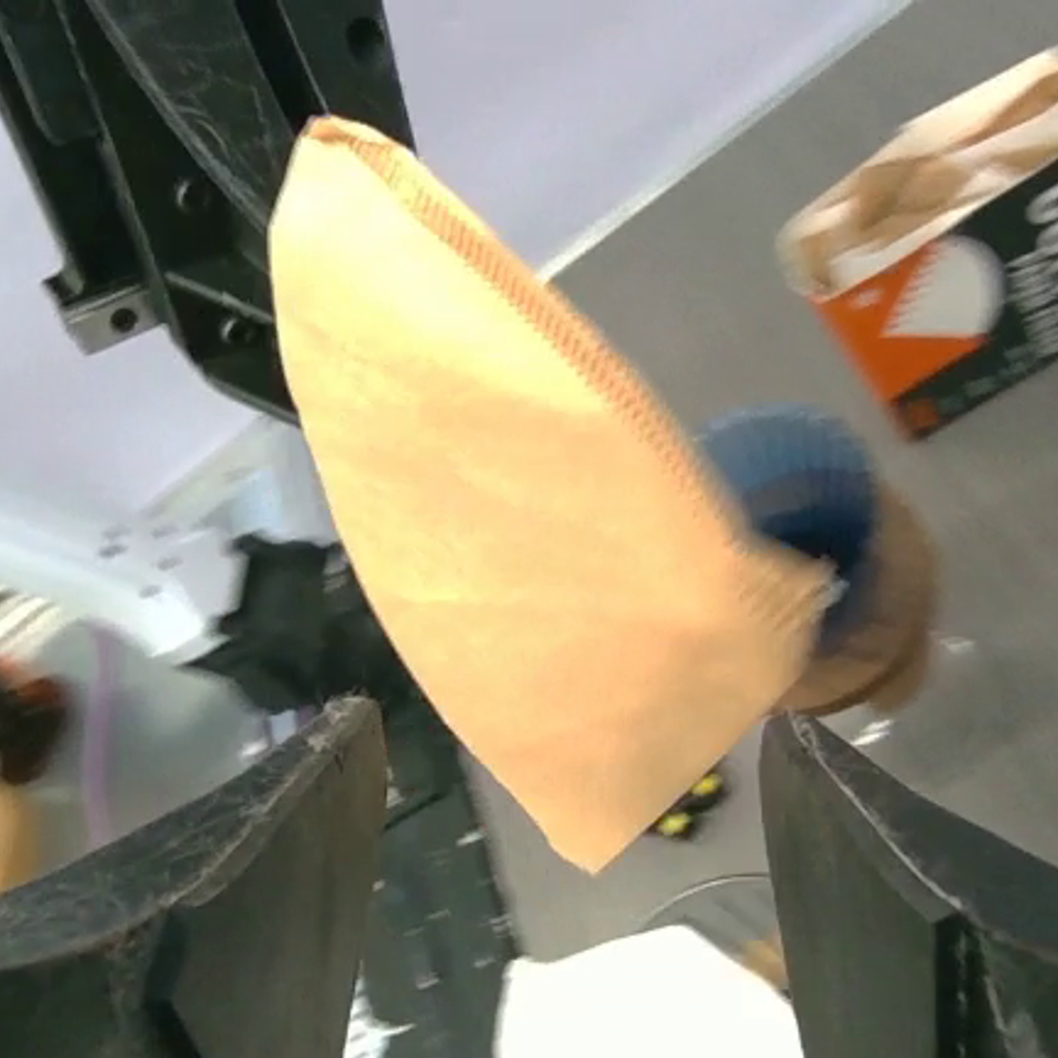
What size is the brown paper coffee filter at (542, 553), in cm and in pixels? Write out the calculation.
True size: about 11.3 cm
Edges: (272, 265), (726, 748)
Size in the image = sqrt((726 - 272)^2 + (748 - 265)^2) = 663 px
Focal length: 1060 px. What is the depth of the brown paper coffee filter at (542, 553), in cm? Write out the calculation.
Distance = focal length * true size / size in the image = 1060 * 11.3 / 663 = 18.1 cm
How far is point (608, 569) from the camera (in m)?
0.171
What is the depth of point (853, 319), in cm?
48.1
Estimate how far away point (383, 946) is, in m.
0.613
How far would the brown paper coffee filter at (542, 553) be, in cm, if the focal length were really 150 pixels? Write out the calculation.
Distance = focal length * true size / size in the image = 150 * 11.3 / 663 = 2.6 cm
